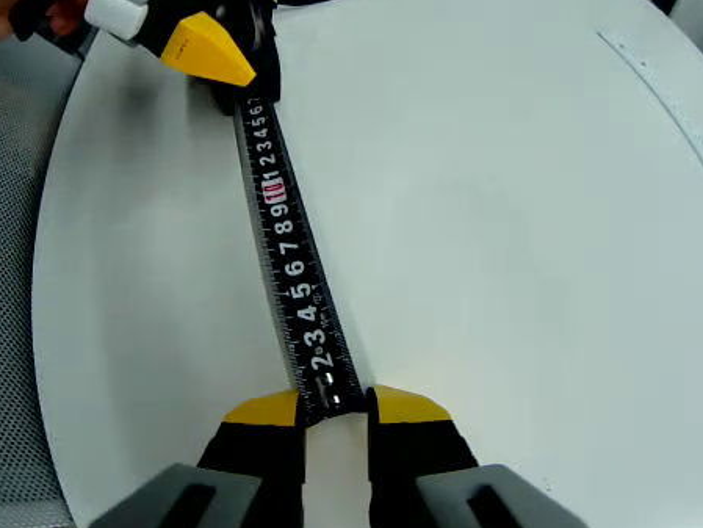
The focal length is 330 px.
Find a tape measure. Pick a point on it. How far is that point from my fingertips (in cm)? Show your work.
Where the fingertips would meet: at (348, 384), depth ≈ 12.5 cm
Tape measure: at (307, 323), depth ≈ 12.3 cm
Ahead = object depth - fingertip depth = 12.3 - 12.5 = -0.2 cm
Right of the fingertips ≈ -1.6 cm
Down from the fingertips ≈ -2.7 cm
Distance = √(ahead² + right² + down²) = √((-0.2)² + (-1.6)² + (-2.7)²) = 3.1 cm
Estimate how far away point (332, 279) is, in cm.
14.6
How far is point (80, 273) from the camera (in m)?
0.152
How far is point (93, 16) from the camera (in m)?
0.098
